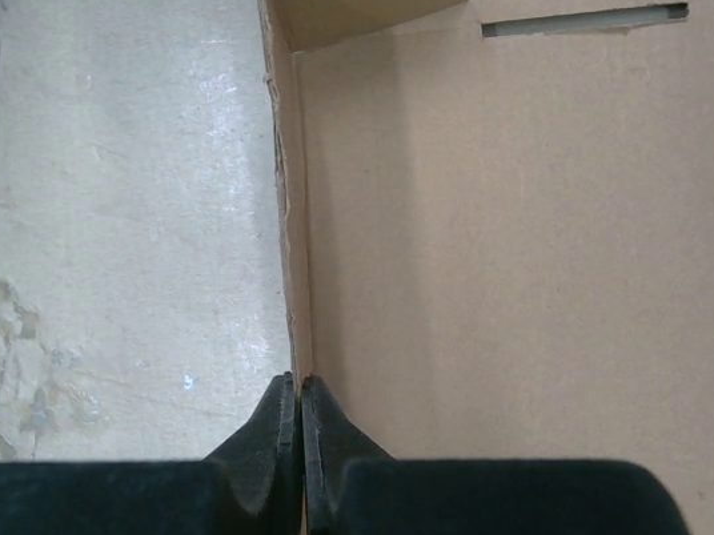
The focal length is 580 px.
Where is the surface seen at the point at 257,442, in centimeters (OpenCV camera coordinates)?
(-1.7, 2.9, 9.4)

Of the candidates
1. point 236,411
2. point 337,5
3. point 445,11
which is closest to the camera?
point 337,5

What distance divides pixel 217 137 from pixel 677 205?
0.155m

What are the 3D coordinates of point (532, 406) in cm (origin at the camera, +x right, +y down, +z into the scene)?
(5.4, 4.4, 18.5)

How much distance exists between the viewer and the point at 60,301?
22.1 cm

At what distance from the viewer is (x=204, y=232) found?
212 millimetres

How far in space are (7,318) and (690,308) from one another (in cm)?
24.8

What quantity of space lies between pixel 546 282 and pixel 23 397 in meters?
0.204

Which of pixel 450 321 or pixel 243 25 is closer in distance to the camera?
pixel 450 321

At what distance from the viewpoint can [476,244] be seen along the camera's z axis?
7.41 inches

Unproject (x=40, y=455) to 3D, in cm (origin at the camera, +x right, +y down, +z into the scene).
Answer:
(-12.7, 7.6, 22.1)

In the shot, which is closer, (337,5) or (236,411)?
(337,5)

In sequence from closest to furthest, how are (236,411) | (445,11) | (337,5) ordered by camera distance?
(337,5) < (445,11) < (236,411)

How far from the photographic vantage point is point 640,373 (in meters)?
0.183

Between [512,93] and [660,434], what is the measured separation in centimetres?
11.4

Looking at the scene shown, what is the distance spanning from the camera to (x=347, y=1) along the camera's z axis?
0.513 feet

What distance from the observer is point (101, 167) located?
0.721 ft

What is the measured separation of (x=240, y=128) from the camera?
21.0cm

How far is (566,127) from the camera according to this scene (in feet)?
0.615

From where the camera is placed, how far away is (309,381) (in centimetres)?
13.8

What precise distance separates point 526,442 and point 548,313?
4.1 centimetres

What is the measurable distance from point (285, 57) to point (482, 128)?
0.215 ft

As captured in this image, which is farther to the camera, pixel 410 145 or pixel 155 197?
pixel 155 197
